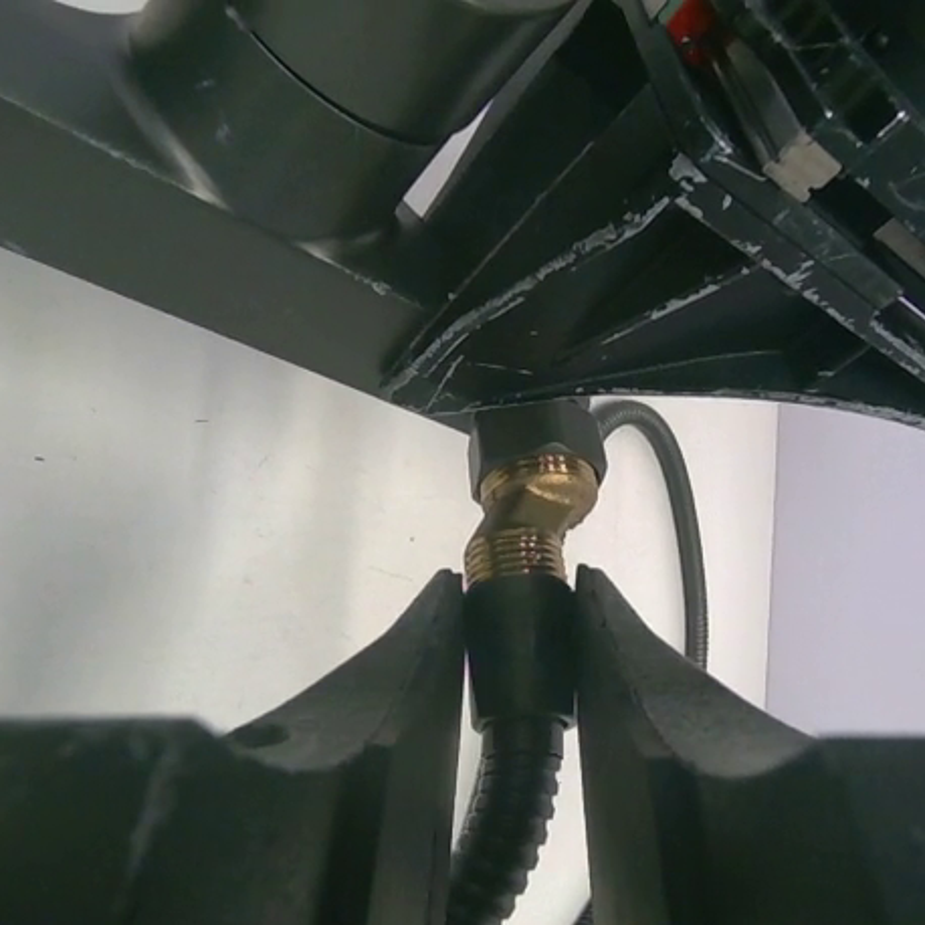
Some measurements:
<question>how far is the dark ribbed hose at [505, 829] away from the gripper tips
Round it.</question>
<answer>2 in.</answer>
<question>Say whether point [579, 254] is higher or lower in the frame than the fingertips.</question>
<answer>Higher.</answer>
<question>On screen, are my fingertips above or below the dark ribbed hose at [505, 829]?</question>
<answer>Above.</answer>
